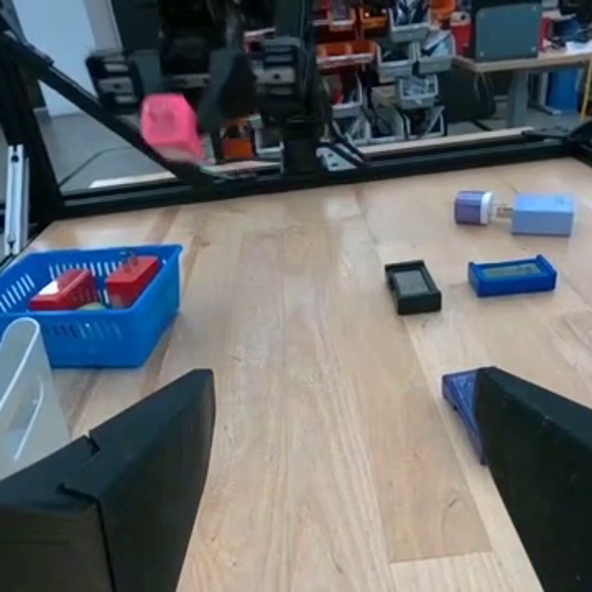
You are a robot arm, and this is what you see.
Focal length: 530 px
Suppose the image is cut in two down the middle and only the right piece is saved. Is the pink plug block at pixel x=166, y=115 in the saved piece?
no
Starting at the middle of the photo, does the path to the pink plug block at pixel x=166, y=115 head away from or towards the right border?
away from
